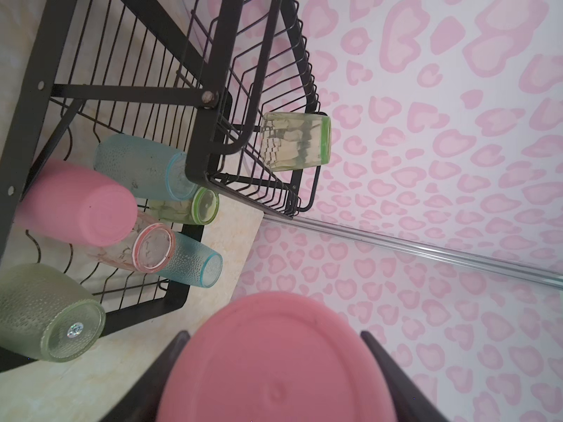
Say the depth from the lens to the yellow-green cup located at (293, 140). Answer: Around 0.325 m.
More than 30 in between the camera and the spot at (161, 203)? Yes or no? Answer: No.
